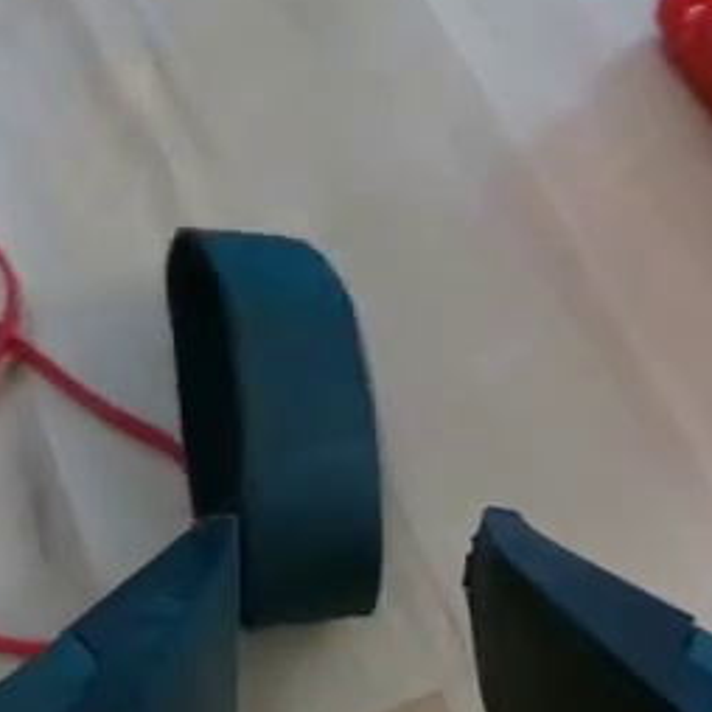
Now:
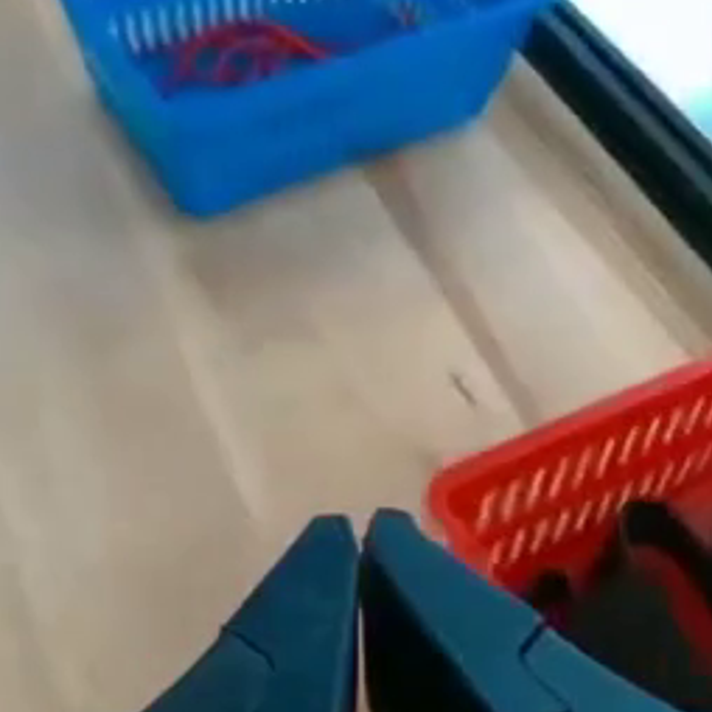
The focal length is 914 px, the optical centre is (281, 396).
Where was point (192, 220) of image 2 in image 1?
out of view
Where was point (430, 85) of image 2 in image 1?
out of view
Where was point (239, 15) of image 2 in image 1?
out of view
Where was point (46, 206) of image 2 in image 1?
out of view
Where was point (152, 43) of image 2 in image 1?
out of view
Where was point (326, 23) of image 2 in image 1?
out of view
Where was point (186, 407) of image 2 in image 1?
out of view
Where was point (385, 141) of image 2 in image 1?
out of view
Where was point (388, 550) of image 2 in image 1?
on the gripper
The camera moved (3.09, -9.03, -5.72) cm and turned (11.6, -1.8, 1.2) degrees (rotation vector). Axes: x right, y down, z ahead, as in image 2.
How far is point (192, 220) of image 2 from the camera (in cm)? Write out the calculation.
In image 1: out of view, so can't triangulate
Depth ≈ 31.5 cm
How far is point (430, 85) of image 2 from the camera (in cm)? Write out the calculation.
In image 1: out of view, so can't triangulate
Depth ≈ 31.3 cm
